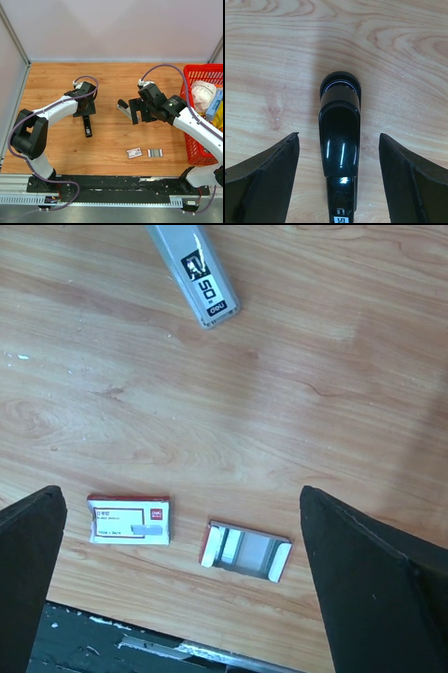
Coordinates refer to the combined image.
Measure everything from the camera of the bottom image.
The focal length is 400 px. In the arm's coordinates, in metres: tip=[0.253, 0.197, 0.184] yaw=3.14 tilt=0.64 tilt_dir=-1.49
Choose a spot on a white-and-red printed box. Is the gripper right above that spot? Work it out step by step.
White-and-red printed box: at (130, 520)
Where the gripper would land: (191, 418)
Offset right in the image ≈ -0.051 m
Offset up in the image ≈ -0.083 m
Image right, in the arm's axes = (cos(yaw), sin(yaw)) = (cos(3.14), sin(3.14)) = (-1.000, 0.002)
Image up, in the arm's axes = (-sin(yaw), cos(yaw)) = (-0.002, -1.000)
Move = offset right * image right + offset up * image up = -0.051 * (-1.000, 0.002) + (-0.083) * (-0.002, -1.000) = (0.051, 0.083) m
Goal = tip + move = (0.253, 0.197) + (0.051, 0.083) = (0.304, 0.280) m
Length of the move = sqrt(0.051^2 + 0.083^2) = 0.097 m
Lined up (within 0.02 m)? 0.097 >= 0.02, so no
